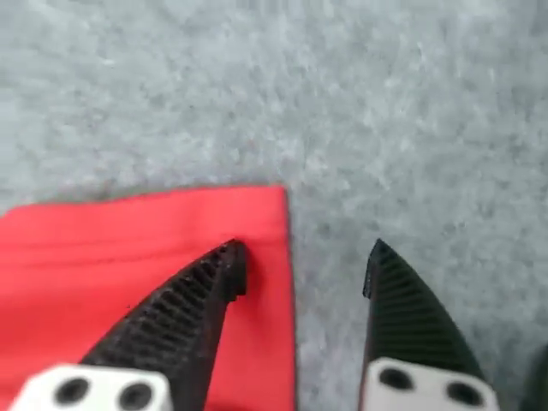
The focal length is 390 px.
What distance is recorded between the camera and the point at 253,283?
0.411ft

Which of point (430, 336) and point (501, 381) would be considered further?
point (501, 381)

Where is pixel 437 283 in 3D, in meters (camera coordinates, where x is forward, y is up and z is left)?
(0.129, -0.027, -0.056)

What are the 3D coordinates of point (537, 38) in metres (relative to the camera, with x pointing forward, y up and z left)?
(0.123, 0.052, -0.086)

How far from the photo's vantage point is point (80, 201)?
125mm

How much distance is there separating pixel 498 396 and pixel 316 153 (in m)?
0.103

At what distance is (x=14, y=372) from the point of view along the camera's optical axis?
0.389 feet

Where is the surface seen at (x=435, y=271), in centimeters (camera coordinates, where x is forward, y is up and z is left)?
(12.9, -2.3, -5.5)

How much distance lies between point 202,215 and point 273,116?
3.9cm

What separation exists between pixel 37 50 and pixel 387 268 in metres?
0.127

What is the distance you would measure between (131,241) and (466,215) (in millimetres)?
107

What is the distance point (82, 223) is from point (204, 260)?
0.041 meters

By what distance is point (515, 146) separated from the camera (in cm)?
12.7

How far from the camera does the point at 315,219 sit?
127 mm

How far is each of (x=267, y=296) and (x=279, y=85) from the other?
68 millimetres

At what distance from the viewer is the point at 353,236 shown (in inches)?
5.02

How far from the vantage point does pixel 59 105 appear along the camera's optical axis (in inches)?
4.88

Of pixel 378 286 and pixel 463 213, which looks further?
pixel 463 213

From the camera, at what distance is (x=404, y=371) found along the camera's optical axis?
0.077 metres

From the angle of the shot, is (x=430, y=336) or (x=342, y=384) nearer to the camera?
(x=430, y=336)

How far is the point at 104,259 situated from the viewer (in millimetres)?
120
